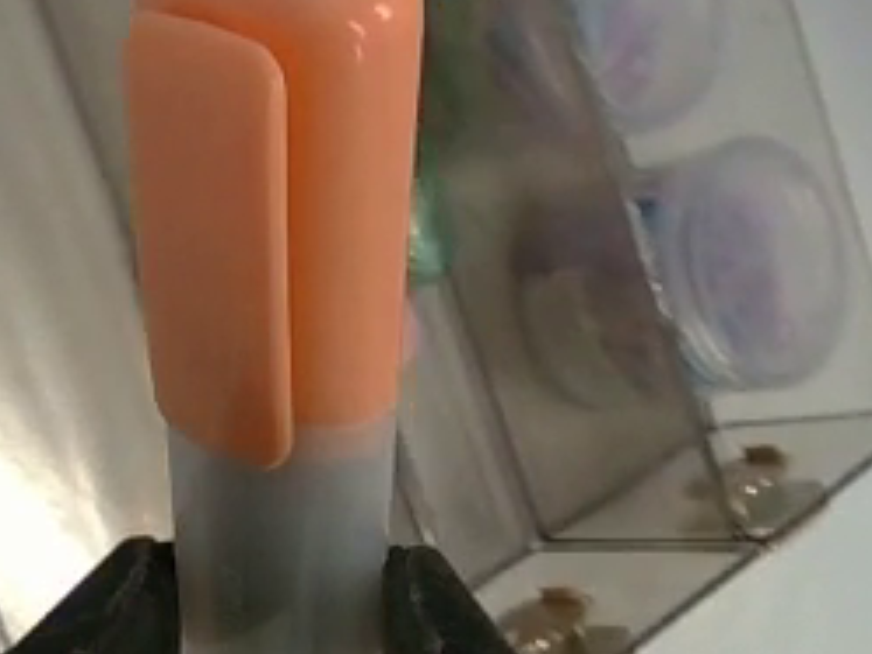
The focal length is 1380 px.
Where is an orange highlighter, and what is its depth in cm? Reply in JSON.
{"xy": [274, 19], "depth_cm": 10.0}
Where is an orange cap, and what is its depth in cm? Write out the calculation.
Position in the image: (267, 183)
Opposite edges: (134, 178), (407, 193)
Size in the image = √((407 - 134)² + (193 - 178)²) = 273 px
True size ≈ 2.2 cm
Depth = focal length · true size / size in the image = 1380 · 2.2 / 273 = 11.1 cm
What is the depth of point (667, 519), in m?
0.310
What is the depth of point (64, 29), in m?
0.264
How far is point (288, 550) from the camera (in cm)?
13.4
